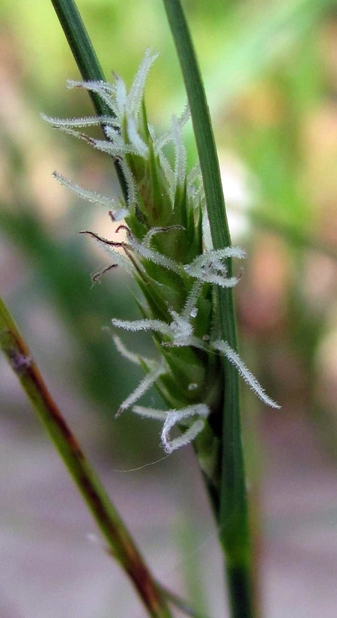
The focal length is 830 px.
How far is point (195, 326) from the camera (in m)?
0.042
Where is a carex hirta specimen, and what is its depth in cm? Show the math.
Position in the image: (165, 266)
Edges: (117, 77), (213, 485)
Span in the image = √((213 − 117)² + (485 − 77)²) = 419 px
Real span ≈ 2.1 cm
Distance = focal length × real span ÷ span in the image = 830 × 2.1 ÷ 419 = 4.2 cm
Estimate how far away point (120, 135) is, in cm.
3.9
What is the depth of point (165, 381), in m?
0.045
